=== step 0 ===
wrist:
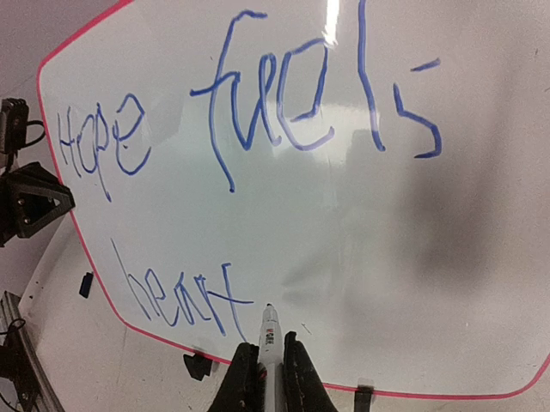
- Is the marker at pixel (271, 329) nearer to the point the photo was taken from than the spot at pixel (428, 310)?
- yes
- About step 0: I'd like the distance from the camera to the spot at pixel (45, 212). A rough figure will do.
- roughly 244 millimeters
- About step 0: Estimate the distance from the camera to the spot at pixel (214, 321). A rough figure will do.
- roughly 221 millimeters
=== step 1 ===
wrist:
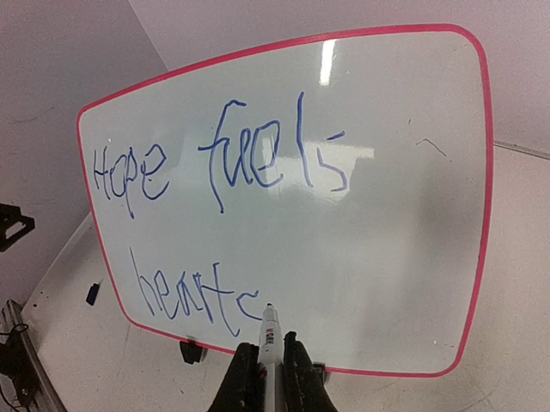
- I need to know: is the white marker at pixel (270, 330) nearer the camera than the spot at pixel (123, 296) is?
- yes
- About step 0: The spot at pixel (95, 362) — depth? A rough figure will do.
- roughly 332 millimeters
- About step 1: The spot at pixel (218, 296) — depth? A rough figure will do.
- roughly 285 millimeters
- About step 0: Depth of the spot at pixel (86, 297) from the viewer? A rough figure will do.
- roughly 396 millimeters
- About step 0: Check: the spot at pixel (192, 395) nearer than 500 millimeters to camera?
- yes
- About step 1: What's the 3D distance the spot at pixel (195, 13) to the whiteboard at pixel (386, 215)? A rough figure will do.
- roughly 602 millimeters
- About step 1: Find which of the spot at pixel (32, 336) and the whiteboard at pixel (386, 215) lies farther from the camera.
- the spot at pixel (32, 336)
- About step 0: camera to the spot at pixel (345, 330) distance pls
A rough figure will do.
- roughly 173 millimeters
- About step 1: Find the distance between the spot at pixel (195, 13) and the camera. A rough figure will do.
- roughly 544 millimeters
